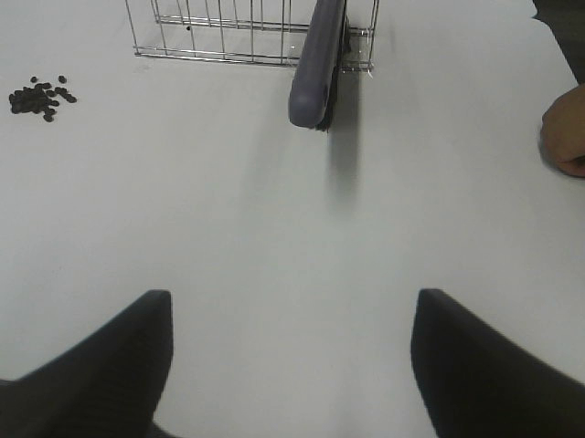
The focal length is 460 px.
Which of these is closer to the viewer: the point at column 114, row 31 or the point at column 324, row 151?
the point at column 324, row 151
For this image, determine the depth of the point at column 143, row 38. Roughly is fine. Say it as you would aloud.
fifty-nine centimetres
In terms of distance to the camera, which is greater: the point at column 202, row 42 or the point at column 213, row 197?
the point at column 202, row 42
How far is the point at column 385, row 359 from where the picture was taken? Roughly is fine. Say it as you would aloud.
thirty-four centimetres
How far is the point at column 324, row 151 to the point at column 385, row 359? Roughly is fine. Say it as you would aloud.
twenty-two centimetres
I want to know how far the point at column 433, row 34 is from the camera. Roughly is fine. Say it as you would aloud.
sixty-one centimetres
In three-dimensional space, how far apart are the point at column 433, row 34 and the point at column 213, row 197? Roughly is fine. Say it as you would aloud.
thirty-nine centimetres
